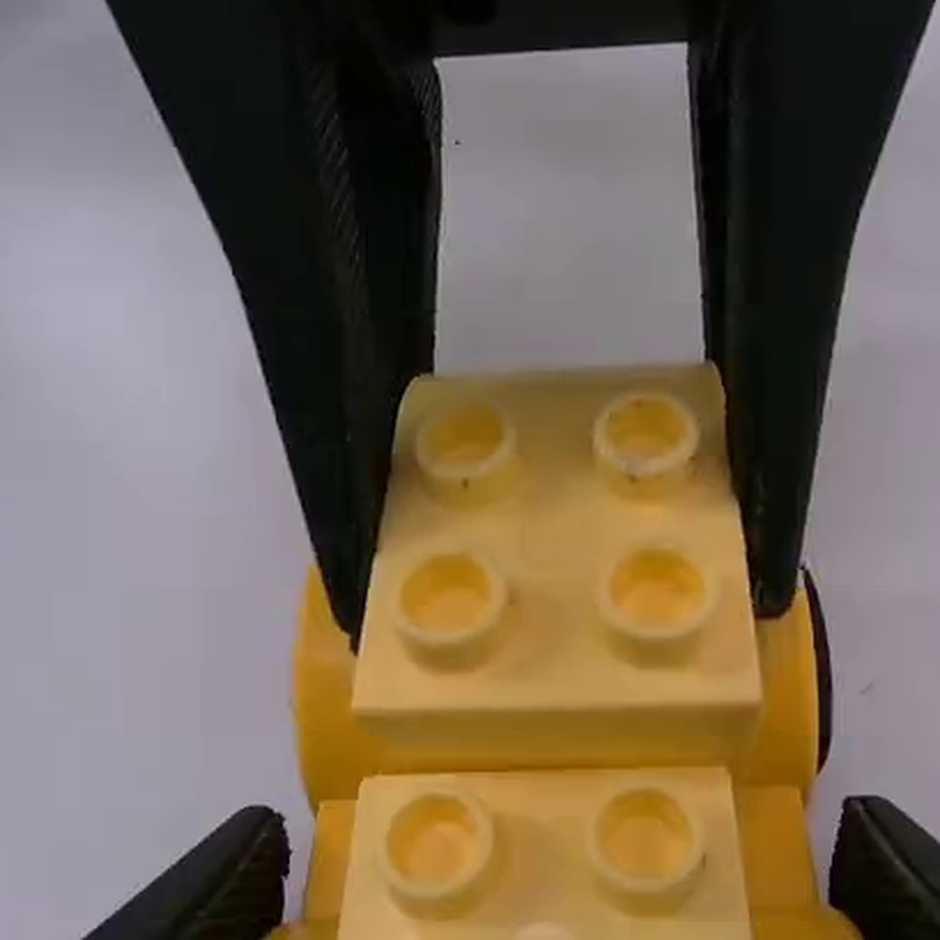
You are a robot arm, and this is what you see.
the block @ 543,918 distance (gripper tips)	2.6 cm
